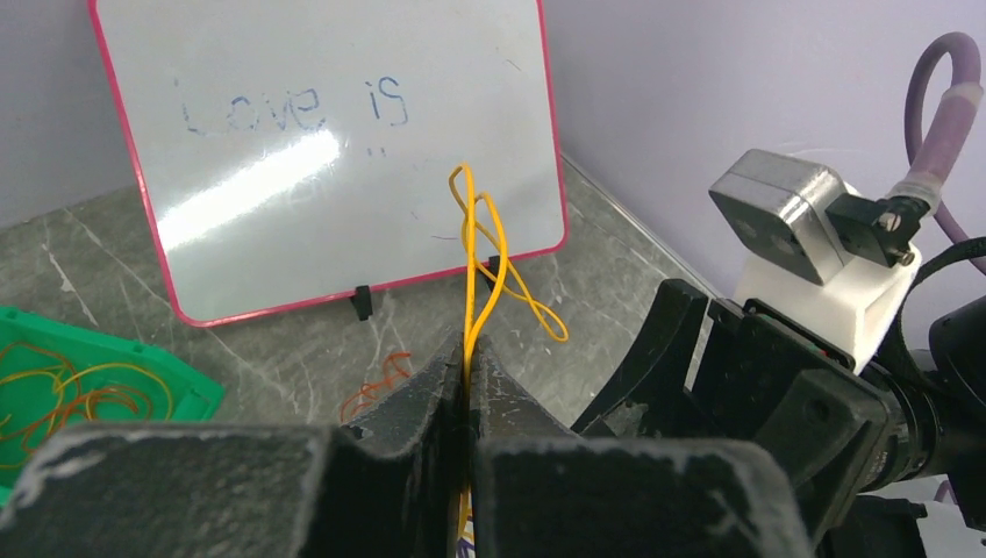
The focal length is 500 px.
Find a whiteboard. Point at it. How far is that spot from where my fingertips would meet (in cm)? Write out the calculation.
Where the fingertips would meet: pixel (471, 341), depth: about 14.9 cm
Whiteboard: pixel (309, 107), depth: about 47.4 cm
Forward = object depth - fingertip depth = 47.4 - 14.9 = 32.5 cm
Right of the fingertips: about -16.6 cm
Down from the fingertips: about -18.3 cm
Total distance = sqrt(forward^2 + right^2 + down^2) = sqrt(32.5^2 + (-16.6)^2 + (-18.3)^2) = 40.8 cm
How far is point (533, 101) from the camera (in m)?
0.563
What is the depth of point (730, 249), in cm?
70.5
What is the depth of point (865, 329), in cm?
16.9
